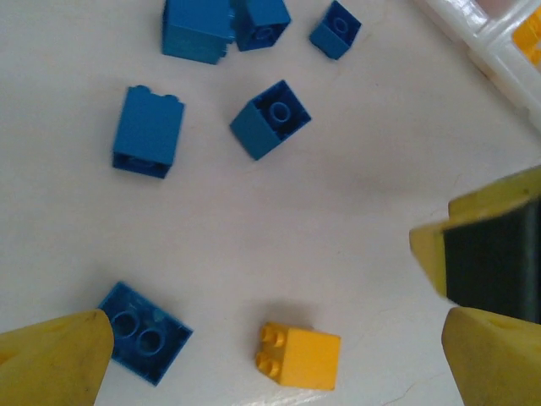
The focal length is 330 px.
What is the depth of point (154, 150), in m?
0.177
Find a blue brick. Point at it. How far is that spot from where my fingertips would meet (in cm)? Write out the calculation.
Where the fingertips would meet: at (276, 326), depth ≈ 9.4 cm
Blue brick: at (150, 337), depth ≈ 17.0 cm
Ahead = object depth - fingertip depth = 17.0 - 9.4 = 7.6 cm
Right of the fingertips ≈ -6.3 cm
Down from the fingertips ≈ 3.5 cm
Distance = √(ahead² + right² + down²) = √(7.6² + (-6.3)² + 3.5²) = 10.5 cm
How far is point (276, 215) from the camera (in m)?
0.237
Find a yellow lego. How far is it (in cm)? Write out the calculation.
Pixel: (296, 357)
Edge pixels: (260, 350), (337, 364)
Size in the image = √((337 - 260)² + (364 - 350)²) = 78 px
Actual size ≈ 4.8 cm
Distance = focal length × actual size / size in the image = 330 × 4.8 / 78 = 20.3 cm
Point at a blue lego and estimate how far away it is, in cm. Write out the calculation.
Pixel: (273, 114)
Edge pixels: (239, 141), (297, 99)
Size in the image = √((297 - 239)² + (141 - 99)²) = 72 px
Actual size ≈ 4.8 cm
Distance = focal length × actual size / size in the image = 330 × 4.8 / 72 = 22.0 cm
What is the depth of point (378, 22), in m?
0.323
